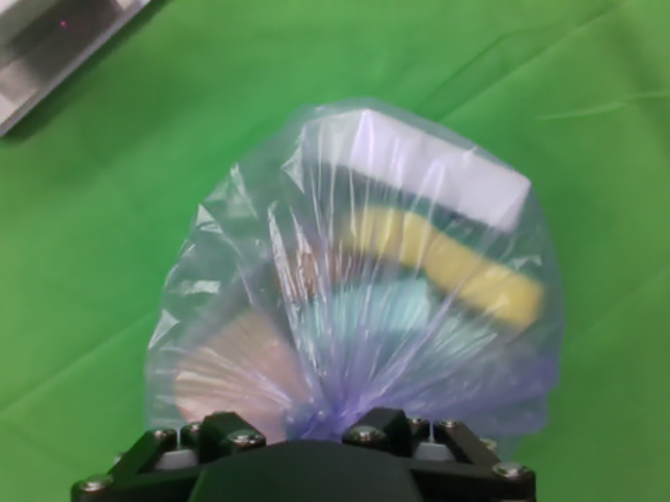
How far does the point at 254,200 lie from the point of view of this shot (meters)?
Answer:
That's 0.269 m.
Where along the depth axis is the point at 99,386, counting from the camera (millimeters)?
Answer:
Looks like 340 mm.
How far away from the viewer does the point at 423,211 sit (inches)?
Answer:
The depth is 11.6 in.
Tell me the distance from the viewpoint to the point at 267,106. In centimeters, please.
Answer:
That's 34.2 cm.
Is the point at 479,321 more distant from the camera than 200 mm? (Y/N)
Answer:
Y.
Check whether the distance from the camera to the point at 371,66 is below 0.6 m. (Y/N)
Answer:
Y.
